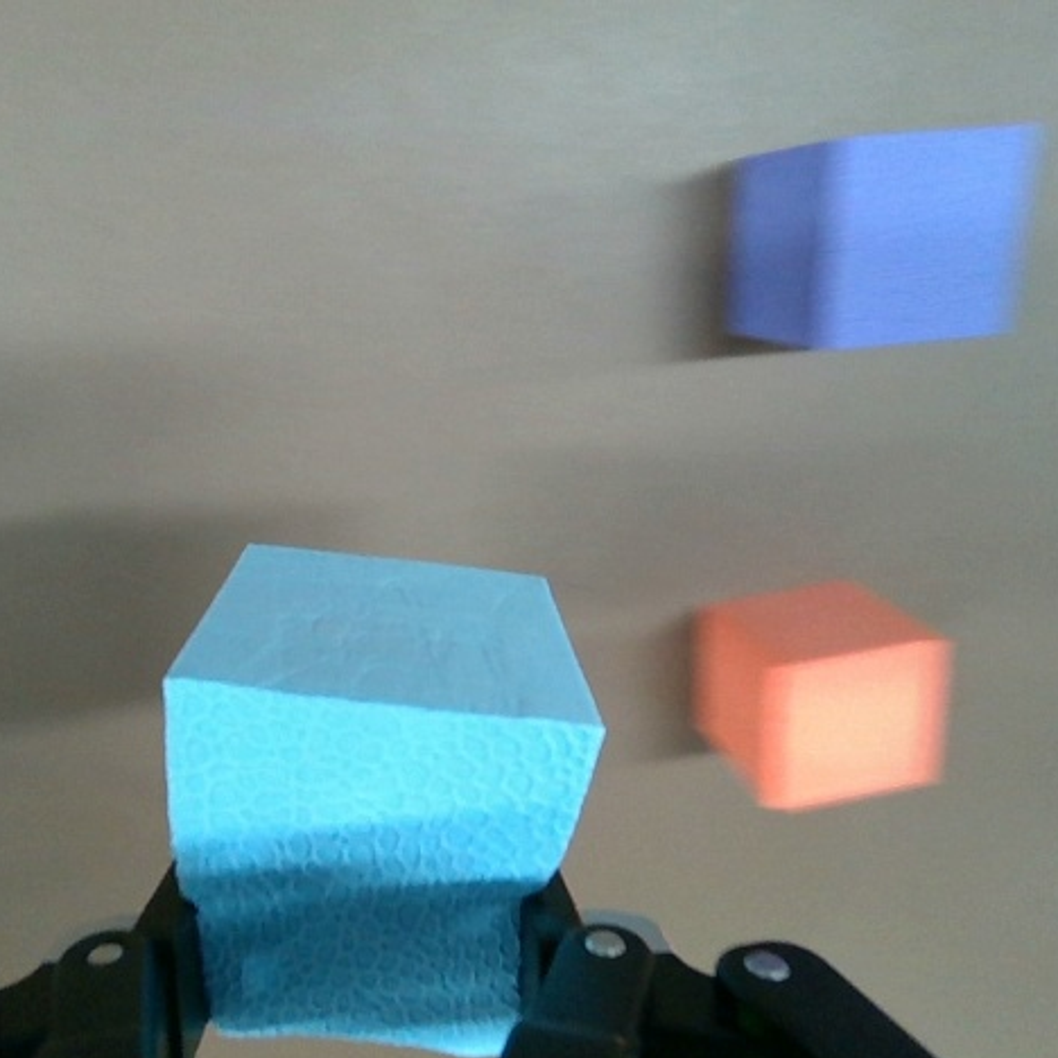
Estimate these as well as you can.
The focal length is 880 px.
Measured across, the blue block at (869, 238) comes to 58 millimeters.
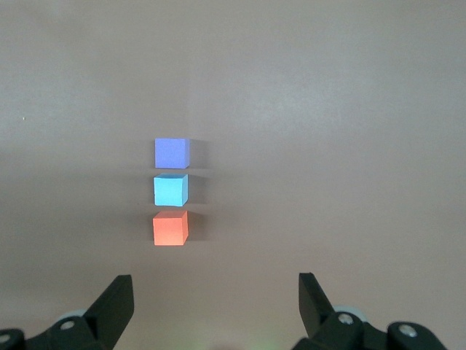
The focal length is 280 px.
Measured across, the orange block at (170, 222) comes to 71 millimeters.
